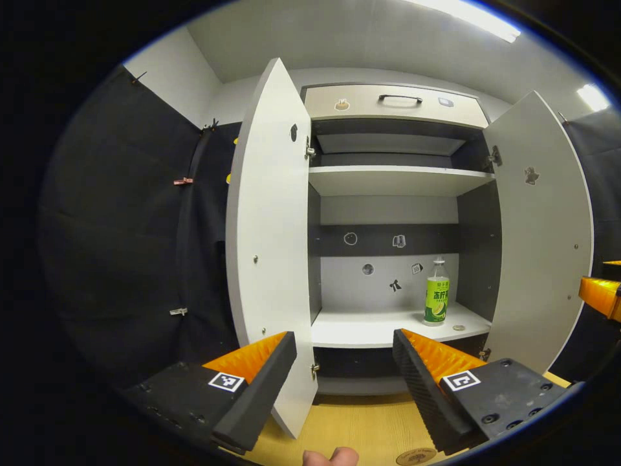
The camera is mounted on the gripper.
What is the distance between the camera and the surface at 438,182, in centimetres? No need to be exact. -> 48
What is the distance between the camera and the surface at 286,314, in centimetres? No need to be exact. -> 30
What is the distance between the camera and the surface at 520,201, in centimetres? No need to be exact. -> 26
